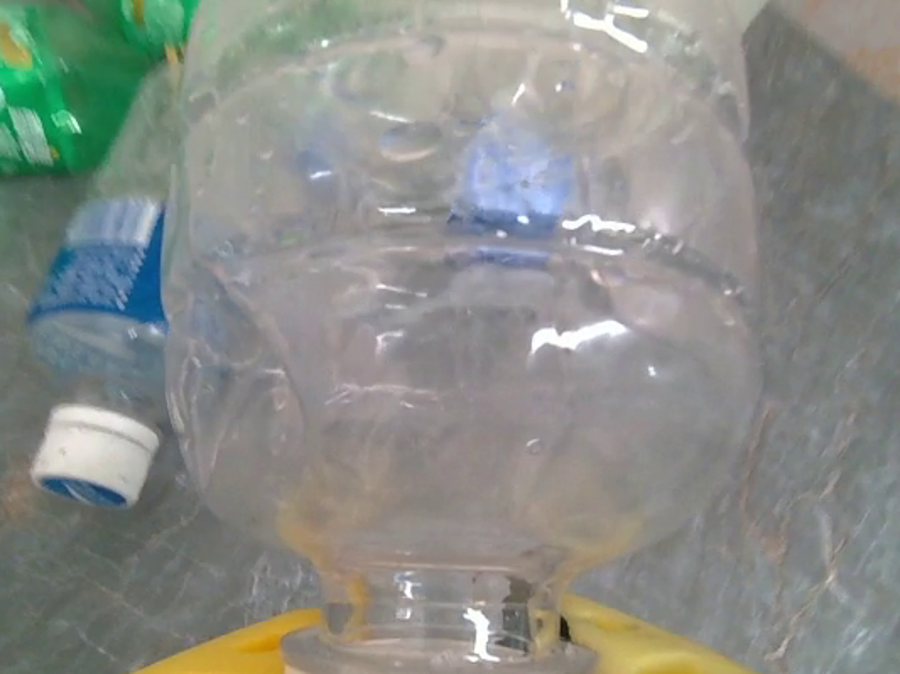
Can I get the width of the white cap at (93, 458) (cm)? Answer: Close to 2.9 centimetres.
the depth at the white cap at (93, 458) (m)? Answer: 0.187 metres from the camera.
